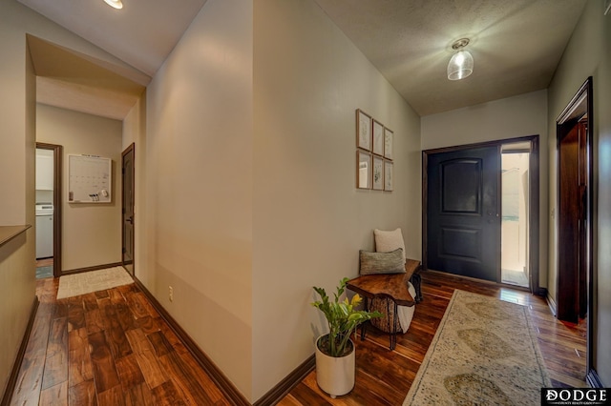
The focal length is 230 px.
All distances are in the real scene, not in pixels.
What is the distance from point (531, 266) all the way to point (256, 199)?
148 inches

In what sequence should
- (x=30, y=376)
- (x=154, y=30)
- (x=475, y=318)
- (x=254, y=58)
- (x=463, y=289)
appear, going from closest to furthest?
1. (x=254, y=58)
2. (x=30, y=376)
3. (x=154, y=30)
4. (x=475, y=318)
5. (x=463, y=289)

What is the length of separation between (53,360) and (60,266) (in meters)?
2.62

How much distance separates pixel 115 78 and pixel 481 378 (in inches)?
176

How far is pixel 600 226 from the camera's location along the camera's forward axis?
1.46 m

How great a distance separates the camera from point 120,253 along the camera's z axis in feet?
13.6

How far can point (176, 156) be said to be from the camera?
215 centimetres

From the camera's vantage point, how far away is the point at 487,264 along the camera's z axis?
3361mm

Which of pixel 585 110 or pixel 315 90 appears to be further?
pixel 585 110

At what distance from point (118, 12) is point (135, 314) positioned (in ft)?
9.19

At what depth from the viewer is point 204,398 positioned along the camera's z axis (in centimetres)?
141

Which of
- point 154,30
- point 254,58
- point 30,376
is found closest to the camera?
point 254,58

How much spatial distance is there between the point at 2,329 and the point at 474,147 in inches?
198

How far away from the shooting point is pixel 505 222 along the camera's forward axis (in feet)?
13.4

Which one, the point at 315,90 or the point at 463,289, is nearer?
the point at 315,90

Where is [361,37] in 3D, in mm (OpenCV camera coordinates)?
(495, -1468, 2041)

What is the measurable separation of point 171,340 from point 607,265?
10.3 feet

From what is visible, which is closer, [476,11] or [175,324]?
[476,11]

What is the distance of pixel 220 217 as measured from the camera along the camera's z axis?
155cm

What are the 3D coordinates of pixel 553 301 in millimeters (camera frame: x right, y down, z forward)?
(2738, 1092, 2545)

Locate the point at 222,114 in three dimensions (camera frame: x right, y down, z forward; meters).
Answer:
(-0.55, -0.59, 1.54)

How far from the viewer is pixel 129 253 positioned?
373cm

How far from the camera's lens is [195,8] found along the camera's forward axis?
1.75 m
